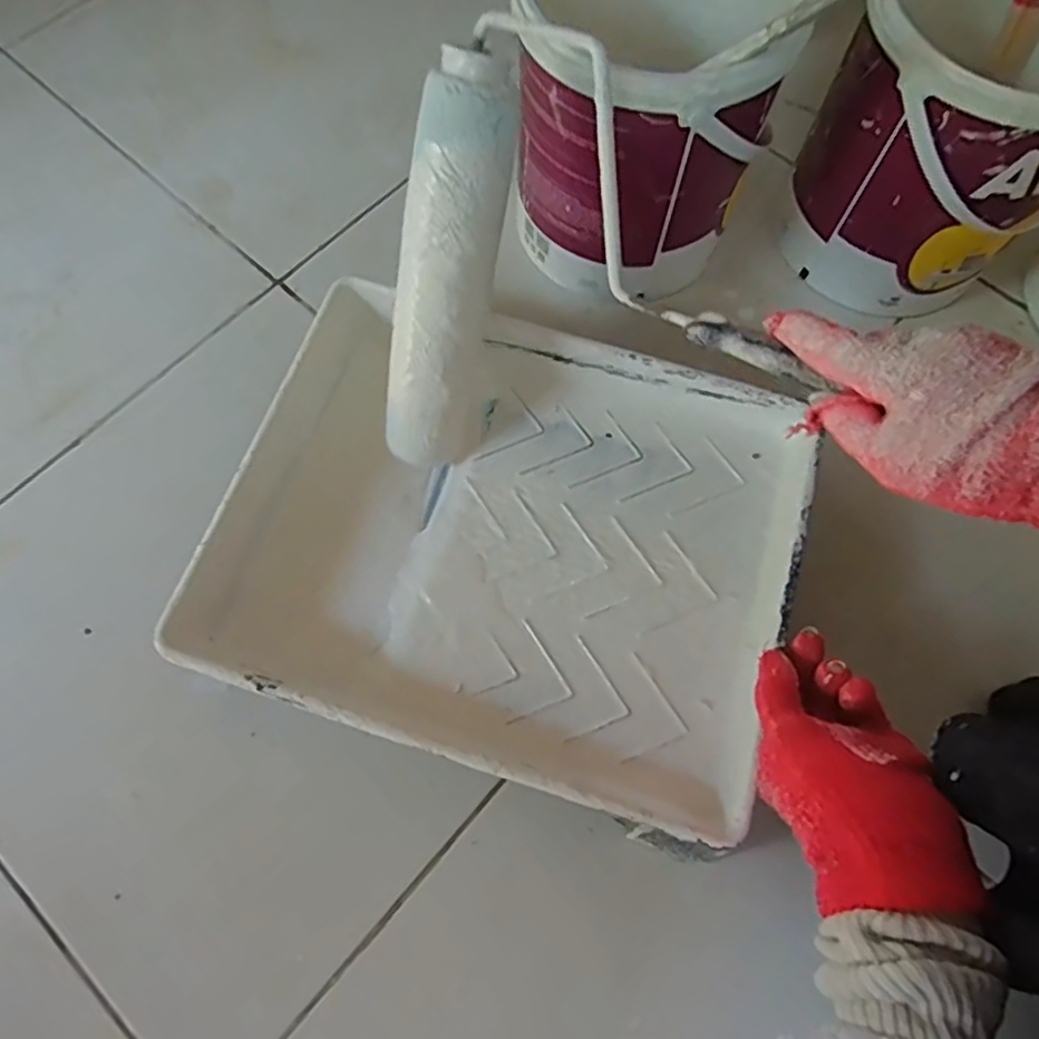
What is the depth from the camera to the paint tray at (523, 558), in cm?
44.8
